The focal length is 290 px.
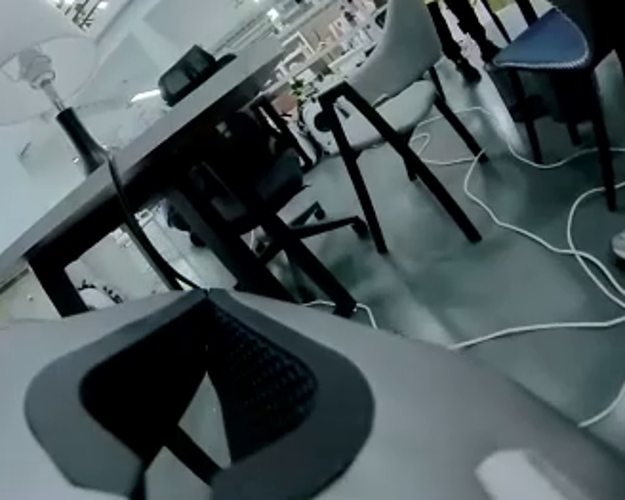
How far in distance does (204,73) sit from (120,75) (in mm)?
3707

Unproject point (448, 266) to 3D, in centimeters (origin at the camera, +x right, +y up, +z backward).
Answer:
(42.3, -6.5, -95.1)

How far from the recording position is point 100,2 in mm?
2105

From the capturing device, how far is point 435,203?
3.924ft

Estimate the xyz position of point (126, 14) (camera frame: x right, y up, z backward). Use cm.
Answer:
(-201.9, 262.9, -206.5)

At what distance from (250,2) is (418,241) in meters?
4.491

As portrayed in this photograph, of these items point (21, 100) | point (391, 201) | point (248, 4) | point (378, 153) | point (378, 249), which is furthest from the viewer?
point (248, 4)

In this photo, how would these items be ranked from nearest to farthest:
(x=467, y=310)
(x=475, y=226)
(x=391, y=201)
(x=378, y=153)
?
(x=467, y=310), (x=475, y=226), (x=391, y=201), (x=378, y=153)

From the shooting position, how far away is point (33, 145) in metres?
3.096

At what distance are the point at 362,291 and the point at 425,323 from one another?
0.903 ft

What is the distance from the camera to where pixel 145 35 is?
89.01 inches

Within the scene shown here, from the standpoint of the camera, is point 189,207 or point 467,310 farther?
point 467,310

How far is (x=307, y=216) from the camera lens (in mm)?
1499

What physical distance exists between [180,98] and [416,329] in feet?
4.641

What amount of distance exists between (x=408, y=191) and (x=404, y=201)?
2.67 inches

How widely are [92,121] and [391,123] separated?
553.7cm

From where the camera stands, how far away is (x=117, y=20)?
209.4cm

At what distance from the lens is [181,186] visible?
0.362 meters

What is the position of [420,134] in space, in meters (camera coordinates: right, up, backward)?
(0.670, 0.635, -1.669)

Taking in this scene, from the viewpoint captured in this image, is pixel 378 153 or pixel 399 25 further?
pixel 378 153

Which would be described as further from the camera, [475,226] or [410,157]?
[475,226]

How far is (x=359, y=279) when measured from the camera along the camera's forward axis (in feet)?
3.766

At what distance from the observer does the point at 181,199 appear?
368 mm
